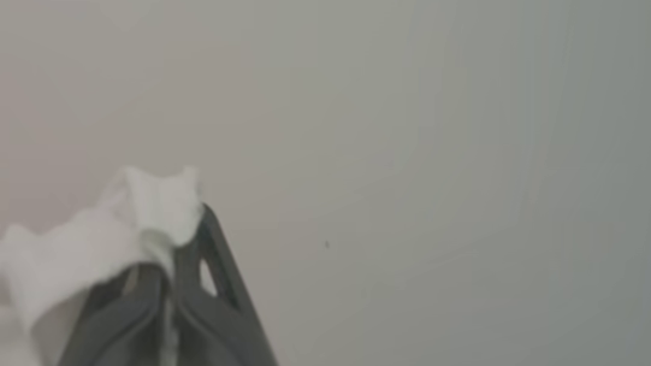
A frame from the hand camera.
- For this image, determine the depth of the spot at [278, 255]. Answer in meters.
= 0.375
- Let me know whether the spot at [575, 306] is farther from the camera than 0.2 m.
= Yep
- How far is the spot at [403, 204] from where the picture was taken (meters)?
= 0.376
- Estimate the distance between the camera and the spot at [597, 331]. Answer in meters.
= 0.393
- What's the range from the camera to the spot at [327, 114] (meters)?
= 0.366
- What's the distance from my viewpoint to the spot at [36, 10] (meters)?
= 0.337
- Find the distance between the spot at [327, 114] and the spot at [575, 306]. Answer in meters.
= 0.175
